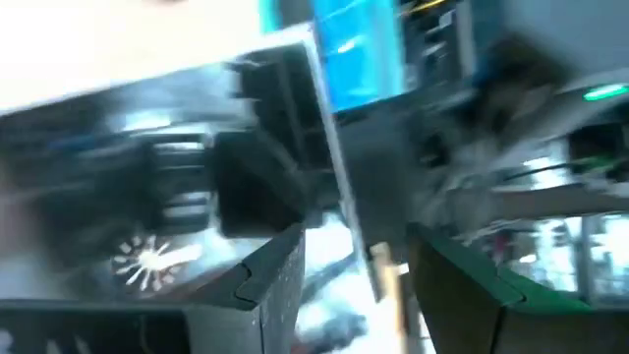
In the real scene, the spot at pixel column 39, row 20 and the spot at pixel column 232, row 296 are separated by 16.5 centimetres, point to point.
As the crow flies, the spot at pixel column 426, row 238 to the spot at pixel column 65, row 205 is 15.6 centimetres.
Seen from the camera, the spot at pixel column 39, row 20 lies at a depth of 14.2 centimetres.
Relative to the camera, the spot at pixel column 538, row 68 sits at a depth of 11.3 centimetres.
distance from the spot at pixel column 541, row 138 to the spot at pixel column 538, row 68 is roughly 3.6 centimetres
